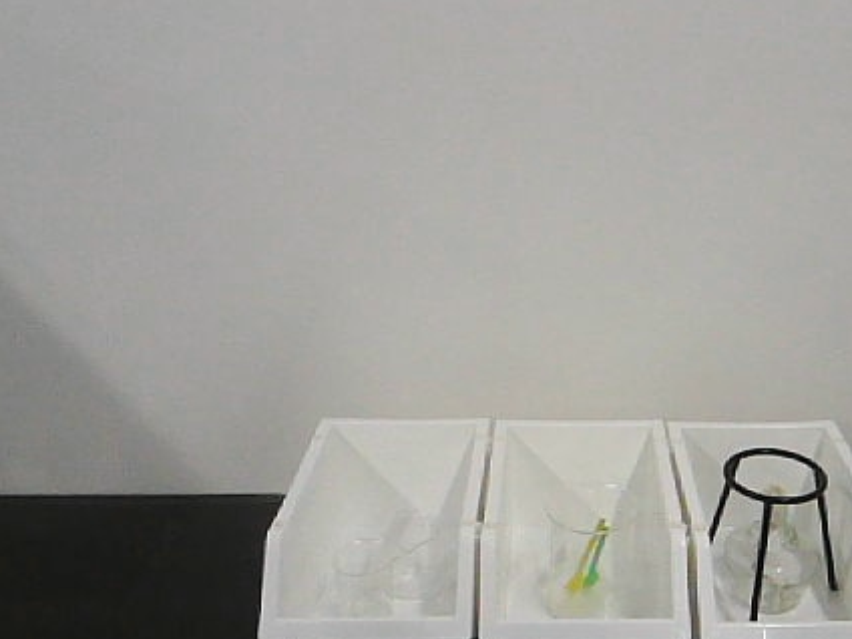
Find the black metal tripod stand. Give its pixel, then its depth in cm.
(730, 473), 89.9 cm
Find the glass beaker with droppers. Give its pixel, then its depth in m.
(583, 529), 0.922 m
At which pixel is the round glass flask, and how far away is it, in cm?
(784, 587), 83.8 cm
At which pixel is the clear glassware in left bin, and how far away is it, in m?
(372, 573), 0.856 m
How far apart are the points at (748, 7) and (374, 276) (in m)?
0.399
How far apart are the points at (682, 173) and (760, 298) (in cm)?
13.9
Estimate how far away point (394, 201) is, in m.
0.878
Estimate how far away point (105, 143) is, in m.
0.863
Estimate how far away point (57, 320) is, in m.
0.928
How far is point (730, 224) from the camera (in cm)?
89.2
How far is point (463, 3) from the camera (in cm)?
81.5
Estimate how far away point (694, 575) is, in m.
0.733
